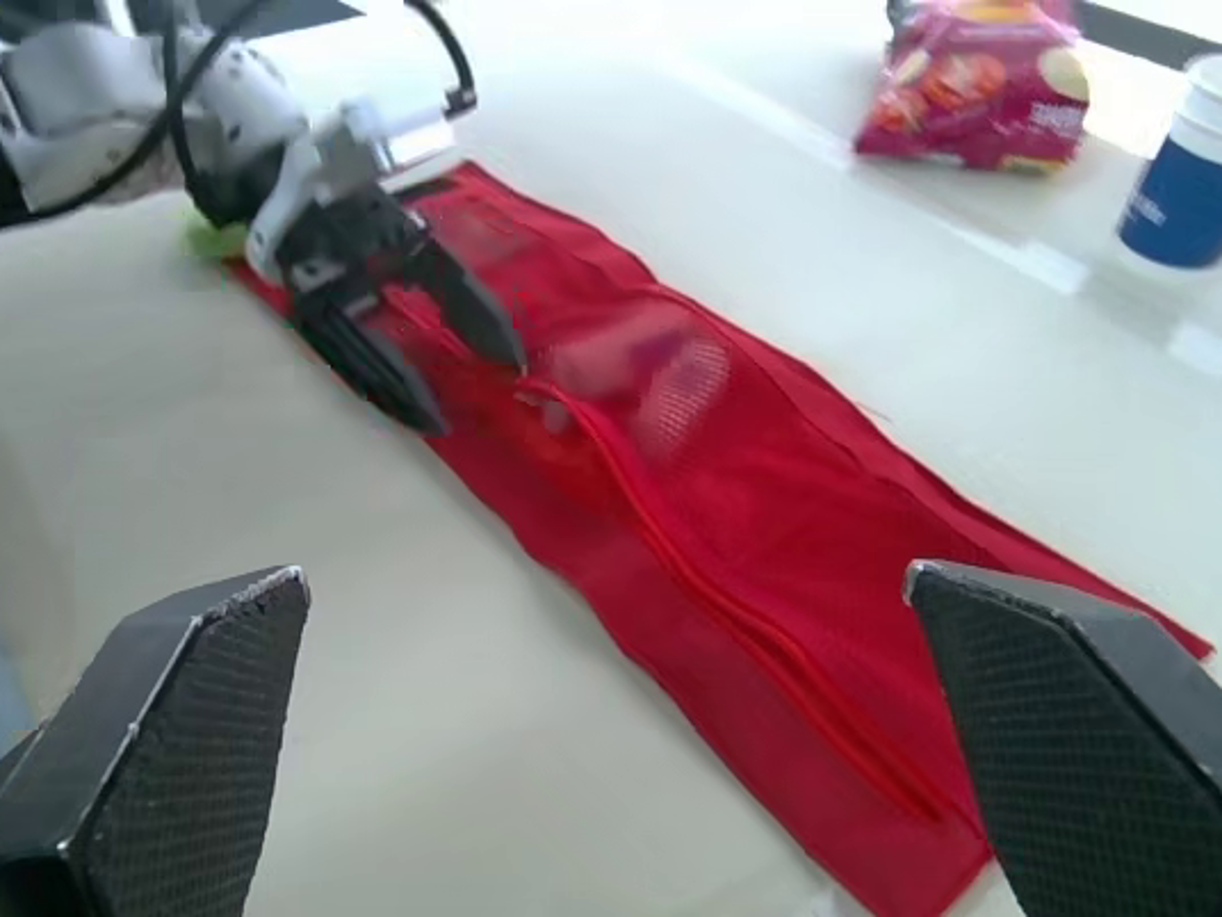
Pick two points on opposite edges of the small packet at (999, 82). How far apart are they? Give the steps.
Real span ≈ 12.7 cm
Edge pixels: (882, 75), (1087, 88)
Apparent span = √((1087 - 882)² + (88 - 75)²) = 205 px
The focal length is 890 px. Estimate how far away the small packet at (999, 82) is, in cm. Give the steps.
Distance from the camera = focal length · real span / apparent span = 890 · 12.7 / 205 = 55.1 cm
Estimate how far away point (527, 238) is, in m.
0.506
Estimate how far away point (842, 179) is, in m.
0.580
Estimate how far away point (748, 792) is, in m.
0.302
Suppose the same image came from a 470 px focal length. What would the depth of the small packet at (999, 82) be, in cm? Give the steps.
Distance from the camera = focal length · real span / apparent span = 470 · 12.7 / 205 = 29.1 cm
